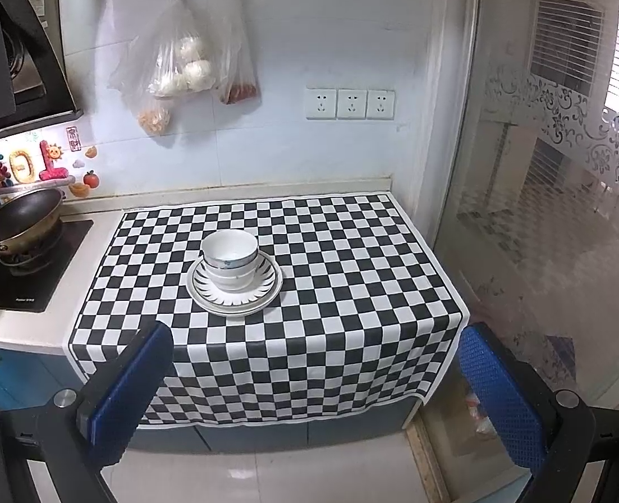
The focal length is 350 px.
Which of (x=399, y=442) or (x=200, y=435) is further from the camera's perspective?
(x=399, y=442)

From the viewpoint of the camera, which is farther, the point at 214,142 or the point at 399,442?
the point at 399,442

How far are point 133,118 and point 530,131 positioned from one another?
111.8cm

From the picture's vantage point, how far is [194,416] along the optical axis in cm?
84.9

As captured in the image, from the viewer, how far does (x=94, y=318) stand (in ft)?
2.380

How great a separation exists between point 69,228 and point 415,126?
1.256 metres

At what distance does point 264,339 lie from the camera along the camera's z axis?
0.716 meters

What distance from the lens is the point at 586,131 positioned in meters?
0.465

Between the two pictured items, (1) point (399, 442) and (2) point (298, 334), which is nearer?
(2) point (298, 334)

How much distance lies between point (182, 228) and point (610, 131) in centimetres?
111.8

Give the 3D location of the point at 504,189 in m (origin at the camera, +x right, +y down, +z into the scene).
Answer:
(0.497, -0.151, 0.775)

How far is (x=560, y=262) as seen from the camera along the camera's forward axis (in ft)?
1.933

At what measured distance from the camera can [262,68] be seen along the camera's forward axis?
2.981ft

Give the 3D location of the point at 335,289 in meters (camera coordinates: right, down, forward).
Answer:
(0.062, 0.093, 0.841)

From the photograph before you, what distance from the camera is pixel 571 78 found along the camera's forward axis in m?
0.466

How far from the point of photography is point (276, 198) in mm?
1174

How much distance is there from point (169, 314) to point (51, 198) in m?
0.625

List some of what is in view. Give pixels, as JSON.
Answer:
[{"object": "glass partition", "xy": [597, 209]}]
